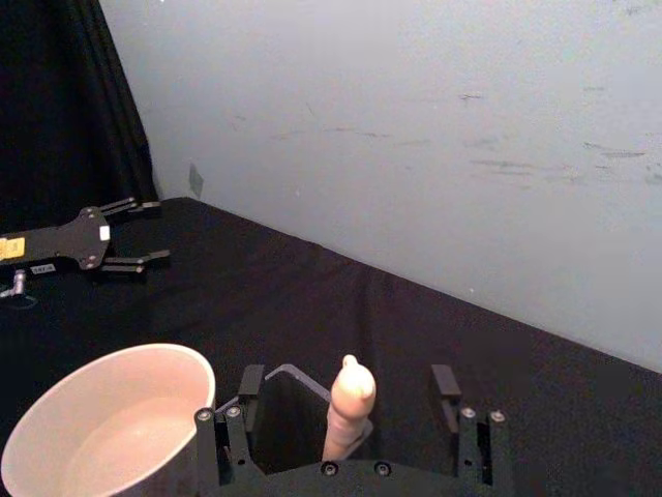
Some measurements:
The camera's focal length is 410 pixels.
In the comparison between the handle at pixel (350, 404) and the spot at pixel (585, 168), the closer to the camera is the handle at pixel (350, 404).
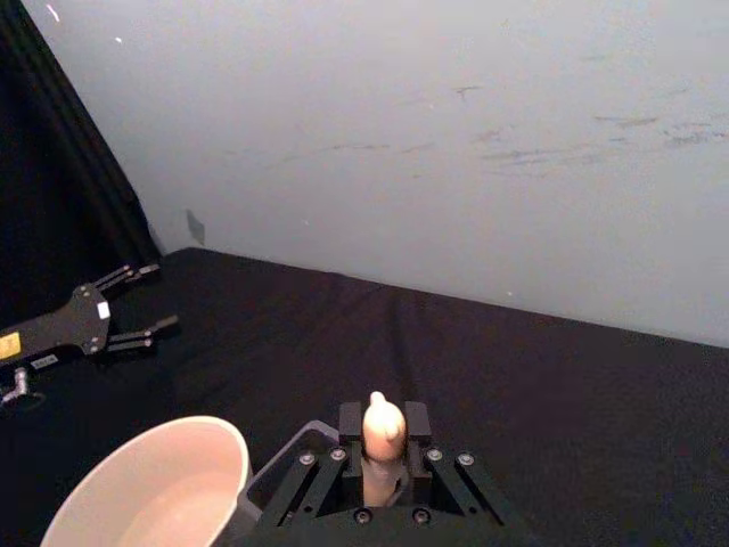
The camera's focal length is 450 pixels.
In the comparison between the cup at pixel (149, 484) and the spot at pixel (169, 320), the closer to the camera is the cup at pixel (149, 484).
